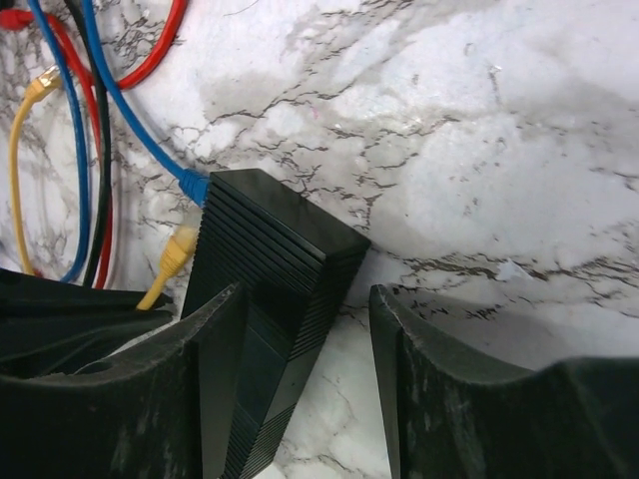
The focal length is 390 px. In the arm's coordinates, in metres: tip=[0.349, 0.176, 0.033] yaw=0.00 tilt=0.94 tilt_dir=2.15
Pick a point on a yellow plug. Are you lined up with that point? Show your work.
Yellow plug: pixel (178, 251)
Where the gripper would land if lowered vertically: (307, 293)
Error right in the picture ~ -0.075 m
Error up in the picture ~ 0.010 m
Picture right, in the arm's axes = (cos(yaw), sin(yaw)) = (cos(0.00), sin(0.00)) = (1.000, 0.000)
Picture up, in the arm's axes = (-sin(yaw), cos(yaw)) = (0.000, 1.000)
Move = error right * picture right + error up * picture up = -0.075 * (1.000, 0.000) + 0.010 * (0.000, 1.000) = (-0.075, 0.010) m
Goal = tip + move = (0.349, 0.176) + (-0.075, 0.010) = (0.274, 0.186) m
Length of the move = sqrt((-0.075)**2 + 0.010**2) = 0.076 m
Lined up (within 0.02 m)? 0.076 >= 0.02, so no
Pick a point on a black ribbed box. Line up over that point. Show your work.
Black ribbed box: pixel (267, 239)
Where the gripper would land if lowered vertically: (307, 293)
Error right in the picture ~ -0.010 m
Error up in the picture ~ 0.021 m
Picture right, in the arm's axes = (cos(yaw), sin(yaw)) = (cos(0.00), sin(0.00)) = (1.000, 0.000)
Picture up, in the arm's axes = (-sin(yaw), cos(yaw)) = (0.000, 1.000)
Move = error right * picture right + error up * picture up = -0.010 * (1.000, 0.000) + 0.021 * (0.000, 1.000) = (-0.010, 0.021) m
Goal = tip + move = (0.349, 0.176) + (-0.010, 0.021) = (0.339, 0.197) m
Length of the move = sqrt((-0.010)**2 + 0.021**2) = 0.023 m
Lined up to begin with (within 0.02 m)? 0.023 >= 0.02, so no
